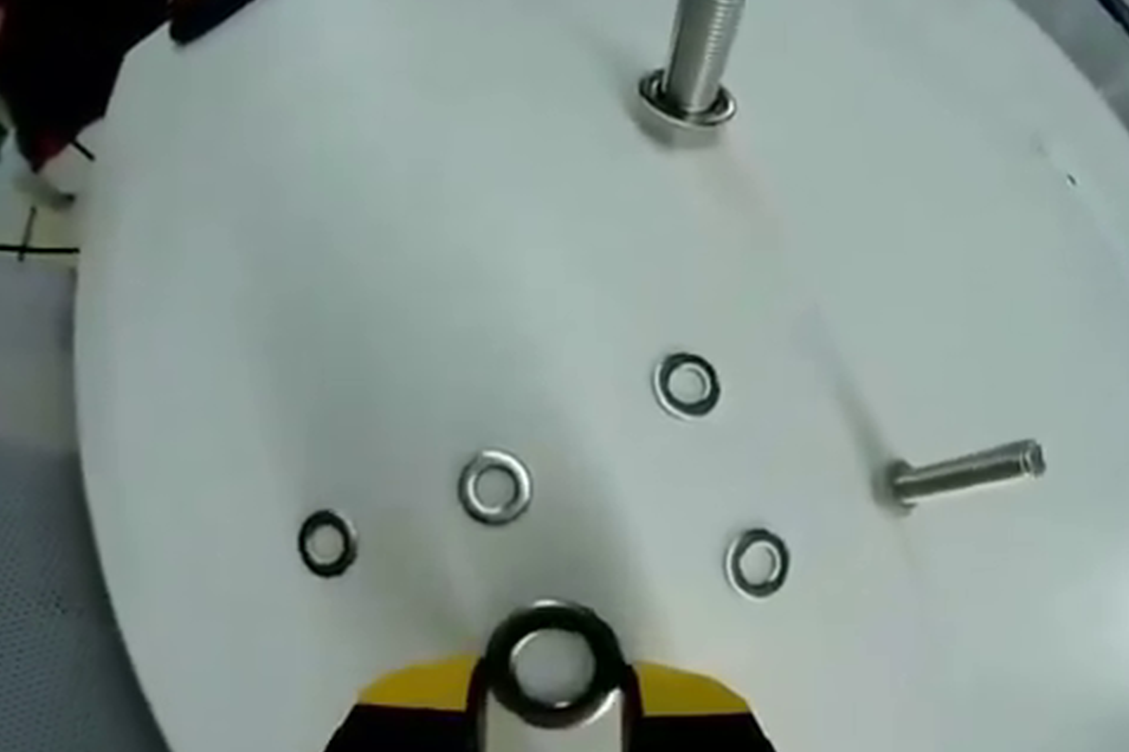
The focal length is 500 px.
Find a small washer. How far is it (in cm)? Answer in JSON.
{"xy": [500, 462], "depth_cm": 13.4}
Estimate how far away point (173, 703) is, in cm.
12.3
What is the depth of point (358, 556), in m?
0.131
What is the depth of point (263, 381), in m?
0.142
